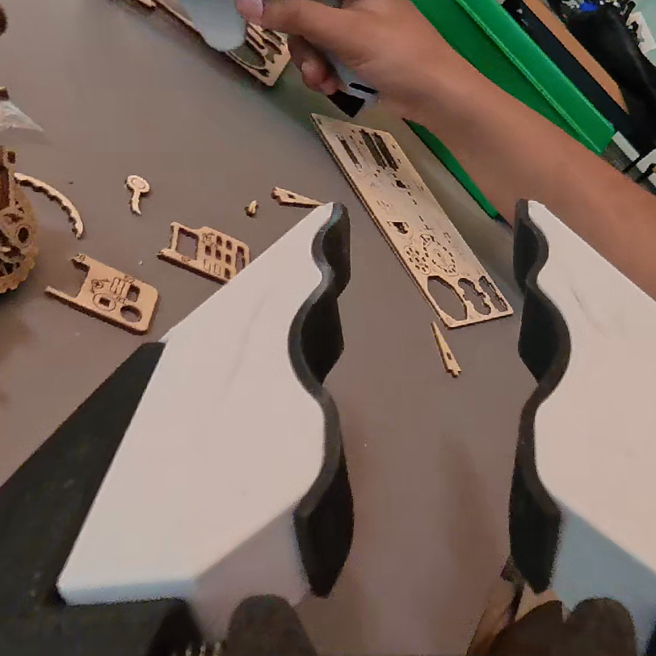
**By what amount is the slotted rectangular plate at pixel x=203, y=251 deeper than the tabbed plate at pixel x=107, y=295? In centimetres, please.**
Roughly 4.4 cm.

**distance from camera to the grey table at pixel x=136, y=81? In centimetres, please.**
Roughly 32.7 cm.

**Please tell me whether pixel x=220, y=69 or the green plastic bin at pixel x=506, y=56 is farther from the camera.**
The green plastic bin at pixel x=506, y=56.

**Camera-to-pixel x=319, y=9 range? In centimetres, please.**
Roughly 34.1 cm.

**Which is nearest the camera out of pixel x=522, y=252 and pixel x=355, y=35?**
Pixel x=522, y=252.

**How far is pixel x=624, y=212 from me, looking through this camera? In centimetres, please.**
Roughly 36.2 cm.

**Please report the distance between the lens and pixel x=639, y=389. In centimetres, please.**
Roughly 8.0 cm.

**Report the depth value at pixel x=95, y=69. In centimetres, please.**
Roughly 31.3 cm.

